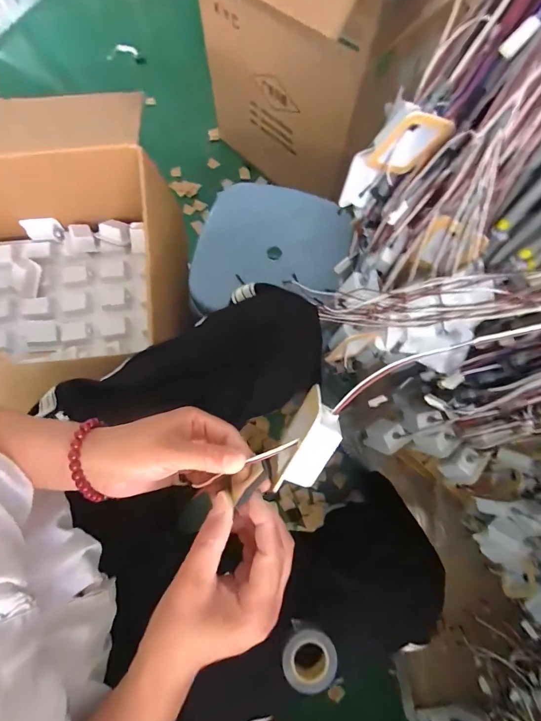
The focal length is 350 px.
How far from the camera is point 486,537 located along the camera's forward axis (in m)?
0.699

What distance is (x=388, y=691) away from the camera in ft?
3.388

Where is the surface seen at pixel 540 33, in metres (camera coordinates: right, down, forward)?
(0.230, -0.279, 0.300)

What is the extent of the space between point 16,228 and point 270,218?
1.925ft

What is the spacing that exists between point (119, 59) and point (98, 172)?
1.070 metres

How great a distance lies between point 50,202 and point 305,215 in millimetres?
544

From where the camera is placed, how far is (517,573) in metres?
0.674

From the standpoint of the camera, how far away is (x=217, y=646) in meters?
0.223

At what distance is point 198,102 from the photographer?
4.606ft

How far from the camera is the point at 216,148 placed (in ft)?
4.306

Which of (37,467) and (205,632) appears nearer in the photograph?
(205,632)

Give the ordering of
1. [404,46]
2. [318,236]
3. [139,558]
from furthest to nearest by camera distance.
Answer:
[404,46] > [318,236] > [139,558]

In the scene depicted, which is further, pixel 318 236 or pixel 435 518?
pixel 435 518

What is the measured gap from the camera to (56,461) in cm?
28.0

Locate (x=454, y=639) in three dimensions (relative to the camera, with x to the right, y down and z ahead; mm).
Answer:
(389, 590, 744)

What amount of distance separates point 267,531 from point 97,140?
28.25 inches

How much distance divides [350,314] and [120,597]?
0.407 meters

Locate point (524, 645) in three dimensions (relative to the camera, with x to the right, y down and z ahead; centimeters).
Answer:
(45.7, 51.1, 63.1)

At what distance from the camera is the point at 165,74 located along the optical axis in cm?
139.0

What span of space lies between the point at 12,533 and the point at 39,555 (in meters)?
0.057

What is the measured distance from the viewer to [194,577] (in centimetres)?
22.9

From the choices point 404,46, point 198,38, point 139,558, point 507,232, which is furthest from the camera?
point 198,38

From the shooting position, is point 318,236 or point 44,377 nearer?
point 44,377
